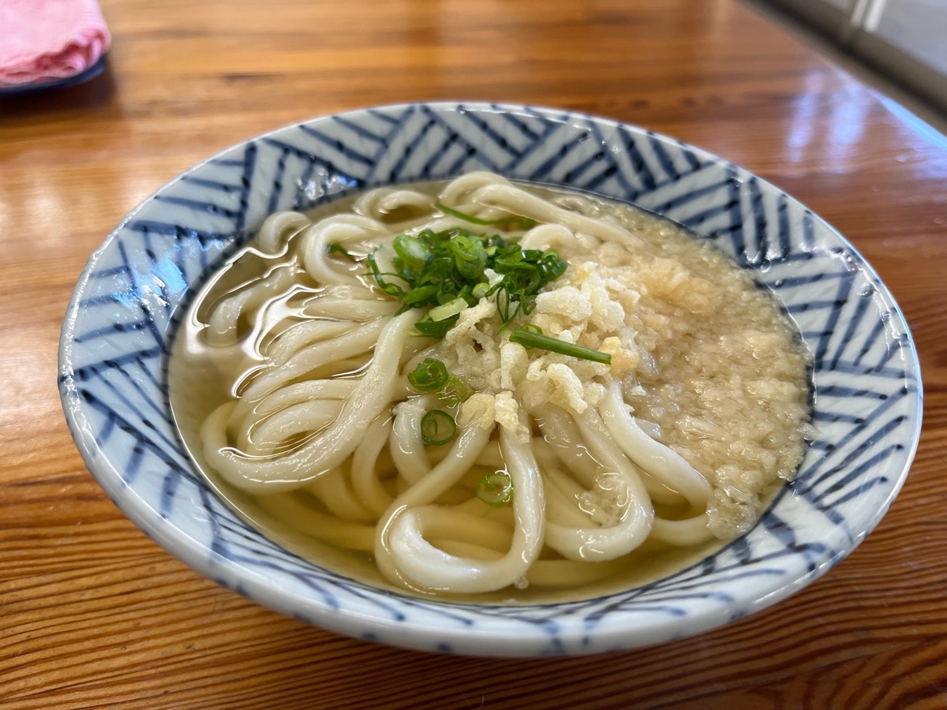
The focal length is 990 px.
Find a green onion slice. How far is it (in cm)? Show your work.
Pixel: (558, 345)
Edge pixels: (510, 334), (611, 360)
Apparent size = √((611 − 510)² + (360 − 334)²) = 104 px
Actual size ≈ 2.5 cm
Depth = focal length × actual size ÷ apparent size = 990 × 2.5 ÷ 104 = 23.8 cm
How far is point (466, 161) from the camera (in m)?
0.320
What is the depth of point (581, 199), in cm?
31.8
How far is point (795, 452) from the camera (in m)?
0.235
